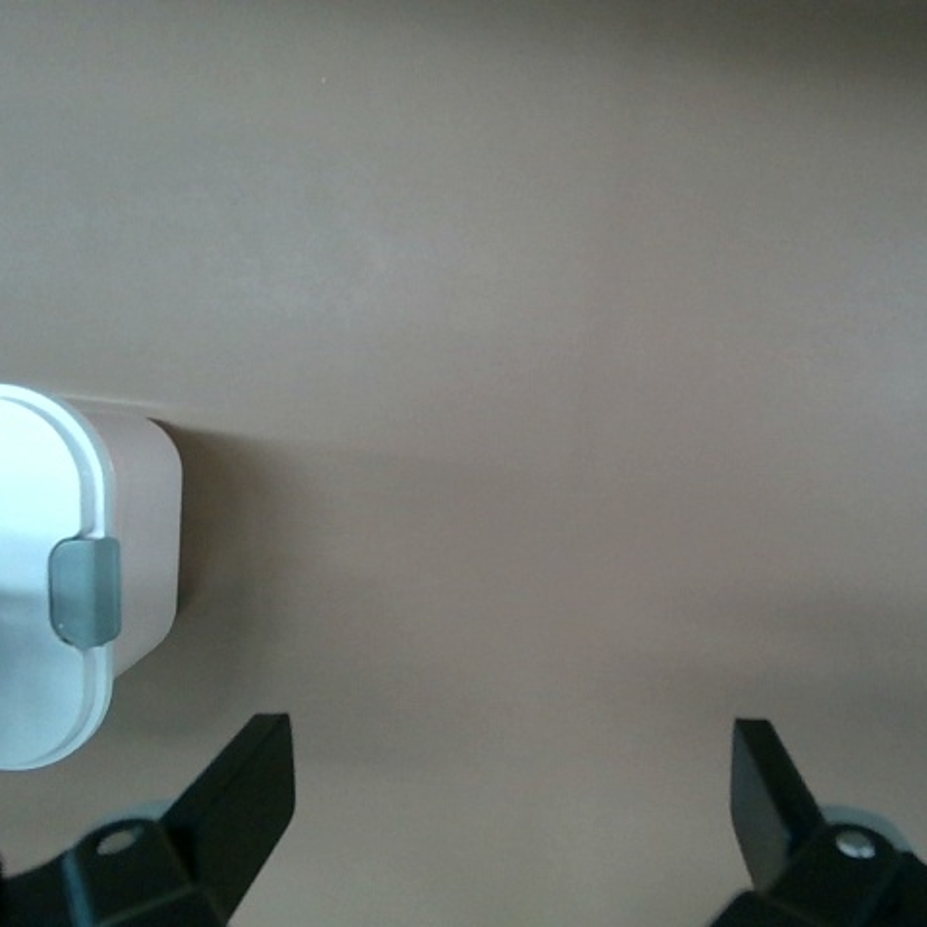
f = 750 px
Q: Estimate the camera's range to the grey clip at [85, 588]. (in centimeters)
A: About 44.0 centimeters.
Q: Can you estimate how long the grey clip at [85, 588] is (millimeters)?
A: About 68 millimeters.
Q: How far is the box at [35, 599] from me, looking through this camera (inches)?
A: About 17.5 inches.
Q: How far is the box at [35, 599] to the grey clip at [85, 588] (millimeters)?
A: About 35 millimeters.
